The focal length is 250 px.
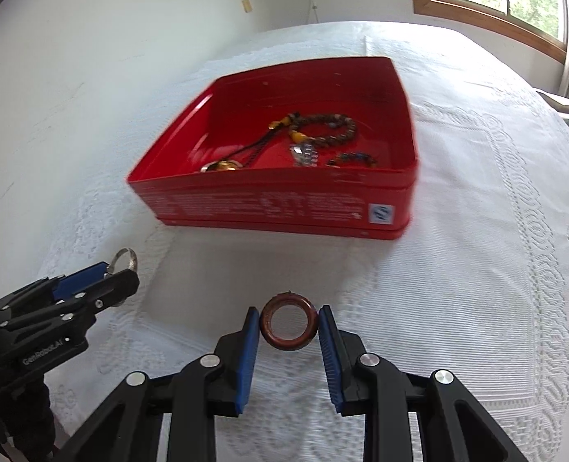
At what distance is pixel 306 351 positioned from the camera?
14.6 centimetres

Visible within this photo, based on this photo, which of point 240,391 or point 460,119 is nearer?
point 240,391

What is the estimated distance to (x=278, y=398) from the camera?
0.431ft

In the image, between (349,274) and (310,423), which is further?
(349,274)

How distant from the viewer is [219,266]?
0.203 m

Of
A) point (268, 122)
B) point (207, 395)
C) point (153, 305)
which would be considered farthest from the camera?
point (268, 122)

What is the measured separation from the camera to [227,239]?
21.7cm

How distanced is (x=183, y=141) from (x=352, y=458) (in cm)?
35.0

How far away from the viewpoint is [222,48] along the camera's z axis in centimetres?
86.2

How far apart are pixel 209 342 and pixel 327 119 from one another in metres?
0.271

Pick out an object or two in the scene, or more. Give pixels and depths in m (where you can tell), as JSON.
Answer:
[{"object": "bangle", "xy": [124, 256]}, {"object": "brown bead bracelet", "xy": [329, 128]}, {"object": "white lace cloth", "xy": [472, 297]}, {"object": "small brown ring", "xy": [266, 331]}, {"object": "red tin", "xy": [281, 212], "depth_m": 0.185}, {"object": "gold pendant", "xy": [223, 166]}]

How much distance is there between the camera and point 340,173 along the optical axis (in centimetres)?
13.9

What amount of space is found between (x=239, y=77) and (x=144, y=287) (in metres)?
0.304

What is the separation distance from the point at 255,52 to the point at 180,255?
0.722 m

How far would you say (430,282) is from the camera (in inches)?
5.86

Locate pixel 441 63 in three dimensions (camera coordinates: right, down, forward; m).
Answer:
(0.322, -0.359, 0.361)

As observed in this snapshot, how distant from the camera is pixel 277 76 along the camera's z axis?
304mm

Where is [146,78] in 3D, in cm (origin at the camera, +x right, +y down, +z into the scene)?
(-41.6, -47.2, 57.4)
